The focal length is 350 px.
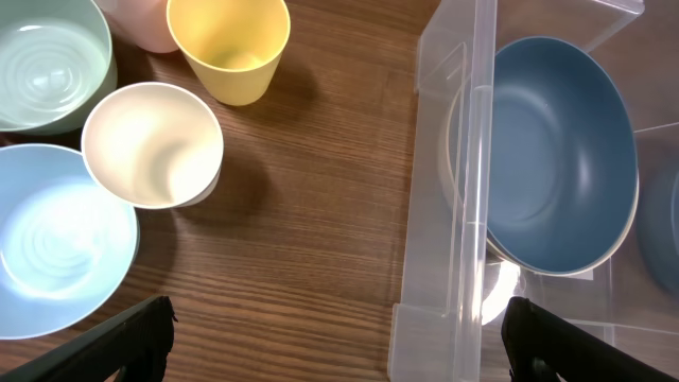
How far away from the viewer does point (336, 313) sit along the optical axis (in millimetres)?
292

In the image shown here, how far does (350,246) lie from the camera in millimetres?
304

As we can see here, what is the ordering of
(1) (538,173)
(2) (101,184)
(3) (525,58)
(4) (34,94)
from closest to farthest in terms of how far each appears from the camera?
1. (2) (101,184)
2. (4) (34,94)
3. (3) (525,58)
4. (1) (538,173)

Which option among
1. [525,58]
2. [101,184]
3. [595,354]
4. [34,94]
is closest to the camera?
[595,354]

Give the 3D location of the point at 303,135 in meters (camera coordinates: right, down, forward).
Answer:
(-0.032, -0.051, 0.310)

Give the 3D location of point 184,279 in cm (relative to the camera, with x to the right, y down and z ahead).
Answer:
(-12.2, 6.9, 26.9)

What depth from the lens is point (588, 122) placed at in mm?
333

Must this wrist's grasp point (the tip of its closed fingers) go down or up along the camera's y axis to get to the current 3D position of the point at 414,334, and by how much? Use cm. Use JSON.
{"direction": "down", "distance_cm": 7.9}

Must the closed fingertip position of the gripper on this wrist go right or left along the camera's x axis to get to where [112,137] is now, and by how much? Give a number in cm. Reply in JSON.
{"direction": "left", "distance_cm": 14.1}

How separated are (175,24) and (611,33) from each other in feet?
1.229

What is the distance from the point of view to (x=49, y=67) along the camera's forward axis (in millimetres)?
267

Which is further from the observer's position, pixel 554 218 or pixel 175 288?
pixel 554 218

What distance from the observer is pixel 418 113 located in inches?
13.27

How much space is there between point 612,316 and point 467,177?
31.1 cm

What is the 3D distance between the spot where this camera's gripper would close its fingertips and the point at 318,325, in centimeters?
20.8

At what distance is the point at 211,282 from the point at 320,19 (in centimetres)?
26.0

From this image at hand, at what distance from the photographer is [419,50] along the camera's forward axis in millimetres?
348

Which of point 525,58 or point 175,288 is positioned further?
point 525,58

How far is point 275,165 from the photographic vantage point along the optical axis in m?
0.300

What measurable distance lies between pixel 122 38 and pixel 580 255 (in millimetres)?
424

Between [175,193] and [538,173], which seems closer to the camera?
[175,193]

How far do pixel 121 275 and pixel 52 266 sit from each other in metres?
0.060

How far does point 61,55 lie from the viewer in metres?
0.270

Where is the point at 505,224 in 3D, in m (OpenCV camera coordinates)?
(0.158, 0.031, 0.327)

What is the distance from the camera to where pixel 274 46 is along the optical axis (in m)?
0.259

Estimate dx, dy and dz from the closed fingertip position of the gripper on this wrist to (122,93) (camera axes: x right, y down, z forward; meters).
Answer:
(-0.127, -0.091, 0.105)

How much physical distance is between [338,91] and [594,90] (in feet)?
0.779
